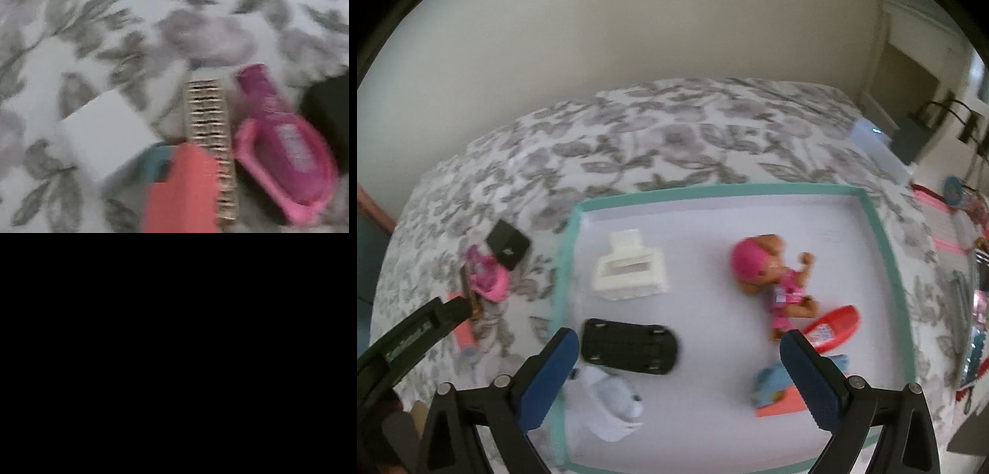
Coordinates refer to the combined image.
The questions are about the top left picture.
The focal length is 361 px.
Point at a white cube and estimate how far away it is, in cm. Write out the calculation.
Location: (106, 134)
Edge pixels: (76, 161), (140, 113)
Size in pixels = √((140 - 76)² + (161 - 113)²) = 80 px
True size ≈ 4.1 cm
Distance from the camera = focal length · true size / size in pixels = 361 · 4.1 / 80 = 18.5 cm
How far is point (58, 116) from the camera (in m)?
0.208
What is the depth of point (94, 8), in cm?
24.1
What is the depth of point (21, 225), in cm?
18.2
